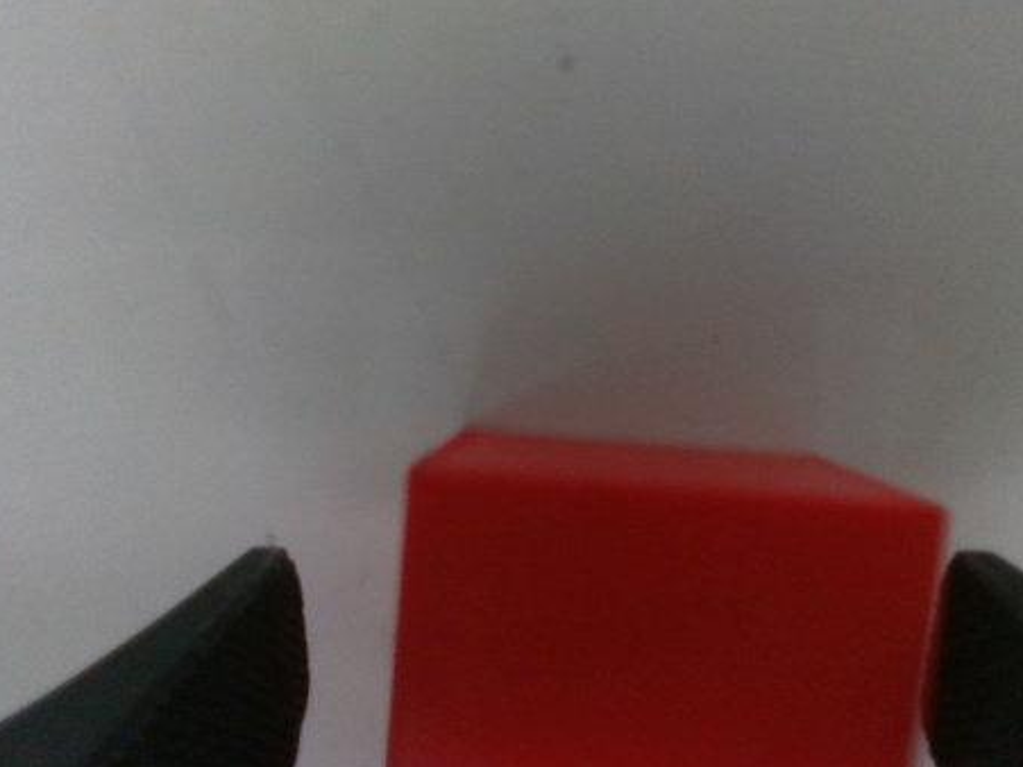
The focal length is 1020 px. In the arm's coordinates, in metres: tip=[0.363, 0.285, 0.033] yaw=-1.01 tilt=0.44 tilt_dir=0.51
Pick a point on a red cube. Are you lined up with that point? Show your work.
Red cube: at (670, 616)
Spot straight below the gripper: (604, 647)
Gap right in the picture ≈ 0.006 m
Gap up in the picture ≈ 0.006 m
Picture right, in the arm's axes = (cos(yaw), sin(yaw)) = (cos(-1.01), sin(-1.01)) = (0.532, -0.847)
Picture up, in the arm's axes = (-sin(yaw), cos(yaw)) = (0.847, 0.532)
Move = gap right × picture right + gap up × picture up = 0.006 × (0.532, -0.847) + 0.006 × (0.847, 0.532) = (0.008, -0.002) m
Target = tip + move = (0.363, 0.285) + (0.008, -0.002) = (0.371, 0.283) m
Length of the move = √(0.008² + (-0.002)²) = 0.008 m
Lined up (within 0.02 m)? 0.008 < 0.02, so yes
